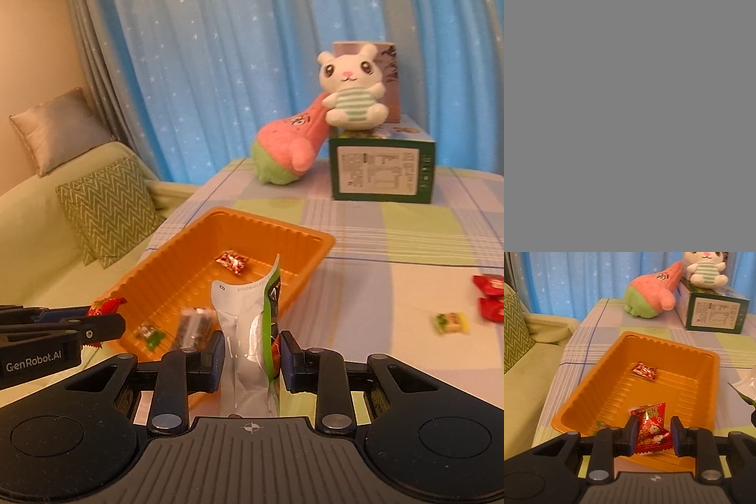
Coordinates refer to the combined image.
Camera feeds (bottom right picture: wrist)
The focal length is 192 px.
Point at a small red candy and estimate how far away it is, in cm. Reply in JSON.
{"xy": [645, 371], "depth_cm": 40.3}
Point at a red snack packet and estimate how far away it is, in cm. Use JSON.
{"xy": [651, 429], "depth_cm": 14.5}
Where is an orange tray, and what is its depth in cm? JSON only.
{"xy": [598, 387], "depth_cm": 32.3}
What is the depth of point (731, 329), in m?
0.59
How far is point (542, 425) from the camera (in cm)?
29.3
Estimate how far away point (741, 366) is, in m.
0.47
